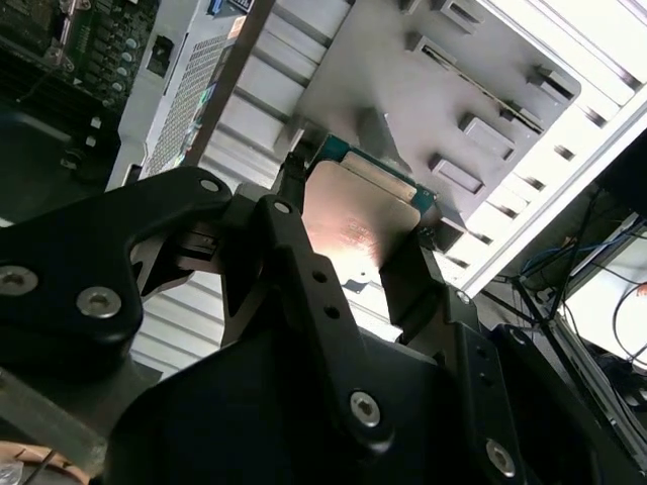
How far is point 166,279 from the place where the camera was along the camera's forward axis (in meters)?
0.101

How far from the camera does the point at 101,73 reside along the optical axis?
35.2 cm

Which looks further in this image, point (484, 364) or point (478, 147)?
point (478, 147)

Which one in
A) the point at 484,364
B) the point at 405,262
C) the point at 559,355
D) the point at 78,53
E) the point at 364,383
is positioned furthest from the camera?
the point at 559,355

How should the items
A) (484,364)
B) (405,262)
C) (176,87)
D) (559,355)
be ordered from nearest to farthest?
1. (484,364)
2. (405,262)
3. (176,87)
4. (559,355)

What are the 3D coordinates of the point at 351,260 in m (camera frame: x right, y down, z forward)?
(0.011, 0.007, 0.153)

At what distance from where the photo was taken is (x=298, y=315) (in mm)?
77

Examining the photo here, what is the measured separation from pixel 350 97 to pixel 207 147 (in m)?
0.153

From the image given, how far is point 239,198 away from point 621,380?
213.1cm

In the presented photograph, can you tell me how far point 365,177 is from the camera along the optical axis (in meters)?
0.135

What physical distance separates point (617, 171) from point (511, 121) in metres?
1.099

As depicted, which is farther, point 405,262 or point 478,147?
point 478,147

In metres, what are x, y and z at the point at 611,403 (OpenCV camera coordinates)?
(0.793, 0.447, 1.087)

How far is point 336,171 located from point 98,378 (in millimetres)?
93

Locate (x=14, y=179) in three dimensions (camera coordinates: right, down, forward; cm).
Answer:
(-25.2, -5.0, 32.6)

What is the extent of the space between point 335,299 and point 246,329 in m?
0.025

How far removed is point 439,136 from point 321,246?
11.30 inches

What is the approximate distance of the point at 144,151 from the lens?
24.5cm

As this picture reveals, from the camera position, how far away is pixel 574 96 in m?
0.345

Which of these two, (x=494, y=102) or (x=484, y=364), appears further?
(x=494, y=102)

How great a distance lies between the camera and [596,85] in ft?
1.211

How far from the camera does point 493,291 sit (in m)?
1.444

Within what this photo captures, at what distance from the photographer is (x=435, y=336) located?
10.5 centimetres
